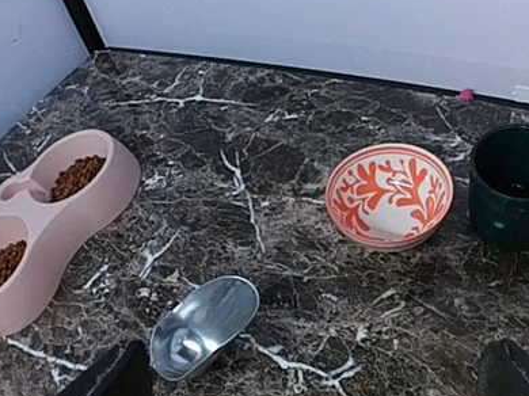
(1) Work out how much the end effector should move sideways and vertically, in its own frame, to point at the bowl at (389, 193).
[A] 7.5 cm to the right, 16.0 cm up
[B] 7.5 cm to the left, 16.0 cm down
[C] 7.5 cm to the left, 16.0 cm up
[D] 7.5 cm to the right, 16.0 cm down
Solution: D
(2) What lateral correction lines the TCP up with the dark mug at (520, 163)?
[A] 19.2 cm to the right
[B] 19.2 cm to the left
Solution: A
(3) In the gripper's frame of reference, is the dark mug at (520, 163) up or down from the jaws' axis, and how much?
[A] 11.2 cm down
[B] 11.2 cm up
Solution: A
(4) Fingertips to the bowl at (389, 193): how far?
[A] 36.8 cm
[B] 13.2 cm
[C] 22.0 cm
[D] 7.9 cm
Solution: A
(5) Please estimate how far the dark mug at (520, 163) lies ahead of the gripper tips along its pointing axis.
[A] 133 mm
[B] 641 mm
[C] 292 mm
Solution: C
